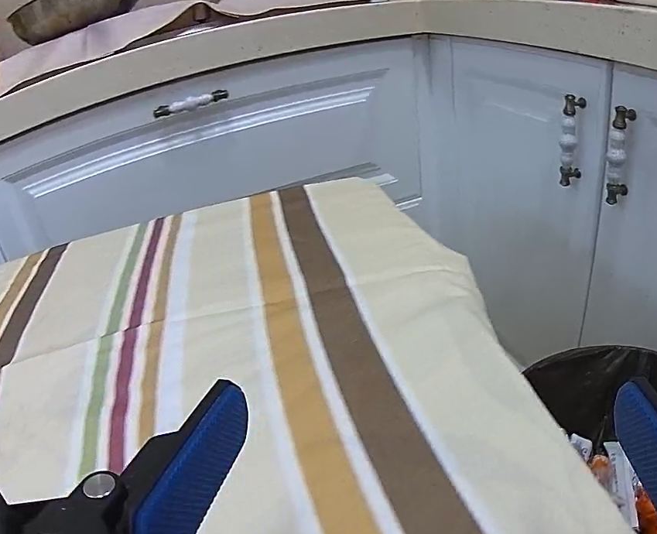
- Tell me if the desk near (x=44, y=343) is nearer to the camera than 14 centimeters. True or false?
- false
- Can you estimate how far the desk near (x=44, y=343) is from the spot at (x=205, y=121)? [centimeters]
- 46.6 centimeters
- What's the range from the camera to the spot at (x=422, y=415)? [centimeters]
- 22.7 centimeters
- How far from the camera would you say the spot at (x=295, y=241) is? [centimeters]
- 40.8 centimeters
- What's the range from the camera to the spot at (x=267, y=208)? [centimeters]
- 48.0 centimeters
- Estimate the camera's range to the spot at (x=205, y=121). [centimeters]
- 70.8 centimeters
- Is the spot at (x=210, y=514) more remote from the camera than the spot at (x=372, y=279)? True or false?
- false
- Need depth of the spot at (x=421, y=442) from the camera. [centimeters]
- 21.4 centimeters
